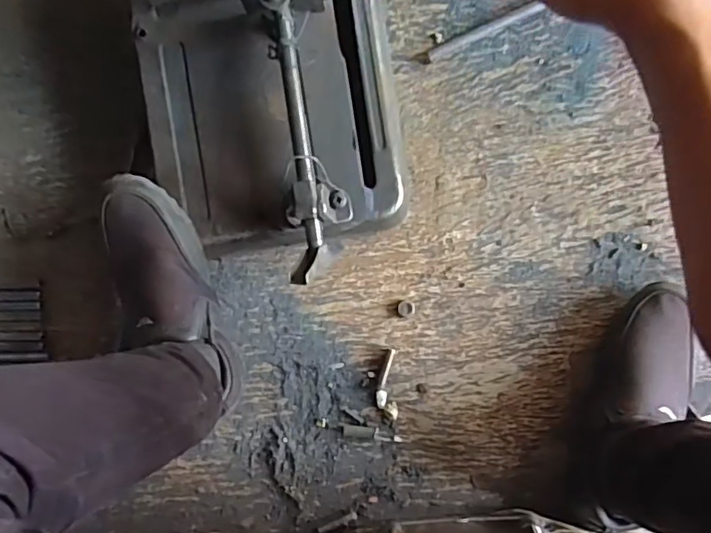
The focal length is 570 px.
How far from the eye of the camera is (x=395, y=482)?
2.081ft

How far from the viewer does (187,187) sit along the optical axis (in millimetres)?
615

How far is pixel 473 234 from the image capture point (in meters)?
0.644

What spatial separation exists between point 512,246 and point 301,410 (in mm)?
304

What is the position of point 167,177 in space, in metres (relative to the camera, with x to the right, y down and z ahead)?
(-0.191, -0.089, 0.620)

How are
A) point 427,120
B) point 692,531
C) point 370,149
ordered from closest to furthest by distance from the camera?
point 692,531 < point 370,149 < point 427,120

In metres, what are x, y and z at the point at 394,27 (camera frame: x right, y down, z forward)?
(0.047, -0.263, 0.674)

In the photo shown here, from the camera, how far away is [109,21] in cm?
70.3

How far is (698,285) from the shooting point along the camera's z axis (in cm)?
27.8

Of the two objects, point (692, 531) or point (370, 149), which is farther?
point (370, 149)

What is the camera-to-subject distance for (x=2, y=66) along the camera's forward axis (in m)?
0.711

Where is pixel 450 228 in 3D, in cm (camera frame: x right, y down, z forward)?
(10.9, -4.1, 64.7)

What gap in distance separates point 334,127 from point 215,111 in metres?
0.123

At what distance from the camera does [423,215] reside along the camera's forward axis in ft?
2.141

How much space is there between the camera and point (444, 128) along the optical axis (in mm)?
659

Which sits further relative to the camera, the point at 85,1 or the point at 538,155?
the point at 85,1

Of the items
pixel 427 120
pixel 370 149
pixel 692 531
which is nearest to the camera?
pixel 692 531

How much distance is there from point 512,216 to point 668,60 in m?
0.344

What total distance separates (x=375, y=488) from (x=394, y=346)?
0.546 feet

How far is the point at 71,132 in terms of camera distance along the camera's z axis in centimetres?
70.7

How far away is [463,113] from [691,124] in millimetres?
384

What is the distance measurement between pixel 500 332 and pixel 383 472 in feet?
0.686
